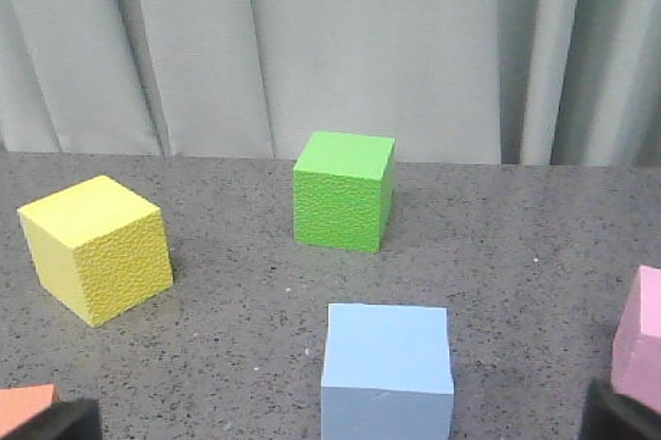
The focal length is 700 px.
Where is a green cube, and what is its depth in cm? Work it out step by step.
Location: (344, 170)
Edge pixels: (337, 246), (347, 134)
Size in the image = sqrt((347 - 337)^2 + (246 - 134)^2) = 112 px
Physical size: about 8.1 cm
Depth = focal length * physical size / size in the image = 700 * 8.1 / 112 = 50.6 cm
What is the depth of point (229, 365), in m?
0.41
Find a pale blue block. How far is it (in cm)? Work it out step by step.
Location: (386, 378)
Edge pixels: (321, 387), (452, 393)
Size in the image = sqrt((452 - 321)^2 + (393 - 387)^2) = 131 px
Physical size: about 5.8 cm
Depth = focal length * physical size / size in the image = 700 * 5.8 / 131 = 31.0 cm
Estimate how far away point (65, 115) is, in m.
0.59
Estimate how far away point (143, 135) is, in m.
0.60
